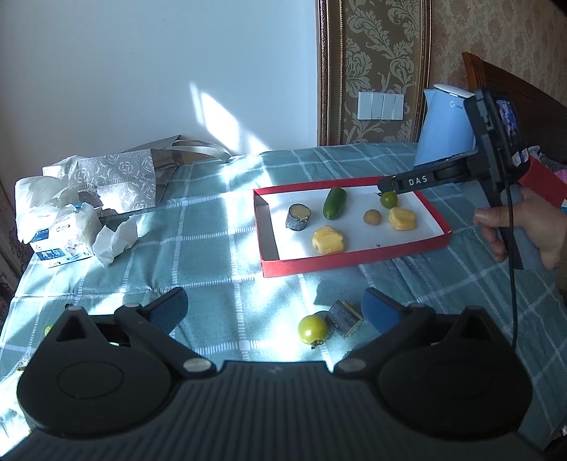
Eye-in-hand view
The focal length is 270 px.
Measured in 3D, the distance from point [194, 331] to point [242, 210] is 9.7 inches.
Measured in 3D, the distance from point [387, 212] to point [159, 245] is 16.1 inches.
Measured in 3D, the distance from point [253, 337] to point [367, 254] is 7.5 inches.
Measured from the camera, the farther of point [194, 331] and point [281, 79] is point [281, 79].
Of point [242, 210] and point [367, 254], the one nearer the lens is point [367, 254].
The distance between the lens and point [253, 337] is 11.5 inches.
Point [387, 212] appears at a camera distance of 18.1 inches.
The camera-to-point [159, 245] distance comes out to 16.5 inches.
